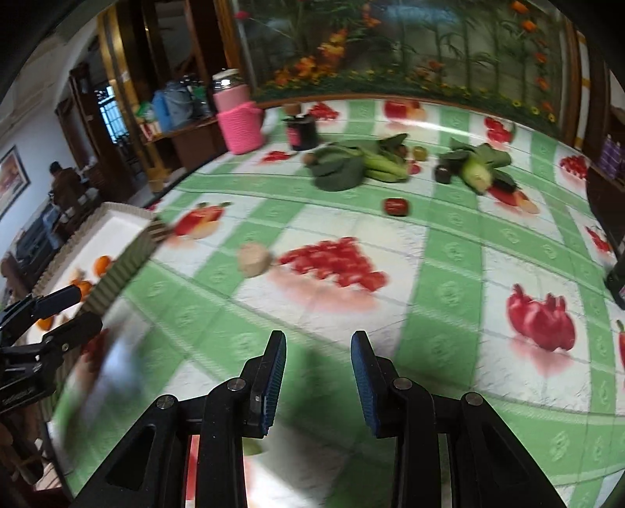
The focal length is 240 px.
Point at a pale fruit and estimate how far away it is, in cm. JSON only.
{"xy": [255, 260], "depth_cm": 19.3}
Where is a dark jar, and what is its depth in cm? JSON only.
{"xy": [302, 133], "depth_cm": 36.6}
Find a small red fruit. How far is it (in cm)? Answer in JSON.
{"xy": [397, 206], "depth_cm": 22.2}
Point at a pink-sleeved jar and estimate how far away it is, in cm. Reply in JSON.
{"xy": [238, 117], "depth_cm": 37.2}
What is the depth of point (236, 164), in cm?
40.4
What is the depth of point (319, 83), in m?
0.940
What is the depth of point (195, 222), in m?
0.287
